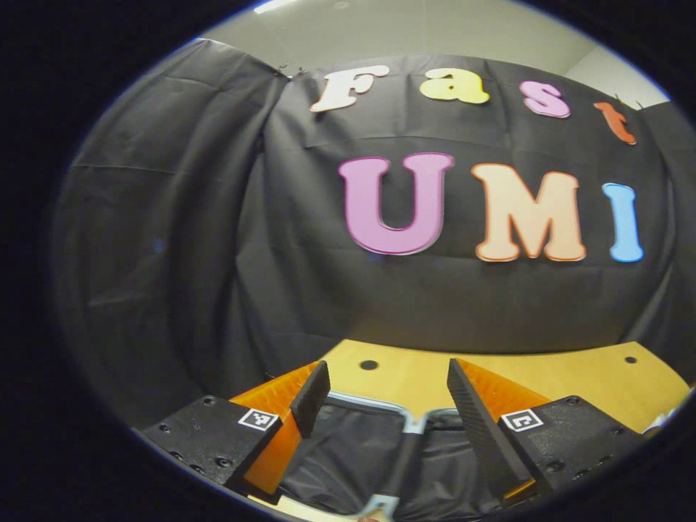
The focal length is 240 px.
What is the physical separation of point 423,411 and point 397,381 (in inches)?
4.91

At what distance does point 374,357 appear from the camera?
606 millimetres

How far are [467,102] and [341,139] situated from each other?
1.346 ft

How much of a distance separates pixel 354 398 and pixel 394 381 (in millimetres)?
178

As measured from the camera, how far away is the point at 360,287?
26.11 inches

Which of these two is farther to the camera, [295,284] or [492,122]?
[295,284]

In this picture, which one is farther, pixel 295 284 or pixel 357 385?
pixel 295 284

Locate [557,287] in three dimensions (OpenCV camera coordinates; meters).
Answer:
(0.558, 0.080, 0.431)

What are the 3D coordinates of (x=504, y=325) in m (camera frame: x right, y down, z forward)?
(0.427, 0.205, 0.512)

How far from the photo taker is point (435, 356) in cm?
57.6

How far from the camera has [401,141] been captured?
54.7 cm

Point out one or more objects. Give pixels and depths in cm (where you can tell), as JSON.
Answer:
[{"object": "wooden table", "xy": [565, 377], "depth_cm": 30.9}, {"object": "suitcase", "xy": [354, 449]}, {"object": "dark bar", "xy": [399, 465]}]

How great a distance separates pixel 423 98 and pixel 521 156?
0.356 metres

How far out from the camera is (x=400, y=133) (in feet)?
1.792

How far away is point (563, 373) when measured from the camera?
12.98 inches

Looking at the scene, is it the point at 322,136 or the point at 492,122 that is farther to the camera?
the point at 322,136

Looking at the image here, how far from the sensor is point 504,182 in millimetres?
455

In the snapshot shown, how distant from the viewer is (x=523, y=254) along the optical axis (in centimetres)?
46.7
